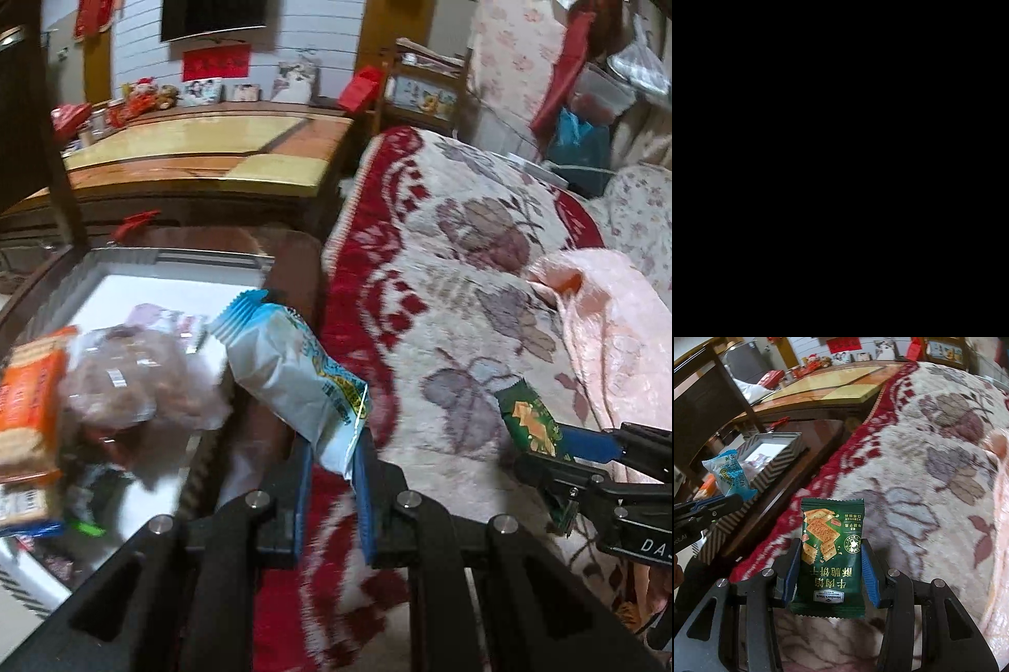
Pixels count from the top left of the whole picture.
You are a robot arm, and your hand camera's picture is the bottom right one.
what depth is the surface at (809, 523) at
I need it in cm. ~11.7 cm.
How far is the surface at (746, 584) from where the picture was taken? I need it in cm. ~6.6 cm.
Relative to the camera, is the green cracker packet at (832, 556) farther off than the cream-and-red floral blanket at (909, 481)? No.
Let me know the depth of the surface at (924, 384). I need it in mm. ~283 mm.
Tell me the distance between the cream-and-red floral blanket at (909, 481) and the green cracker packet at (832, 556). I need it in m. ~0.171 m.
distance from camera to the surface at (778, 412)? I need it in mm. ~703 mm.
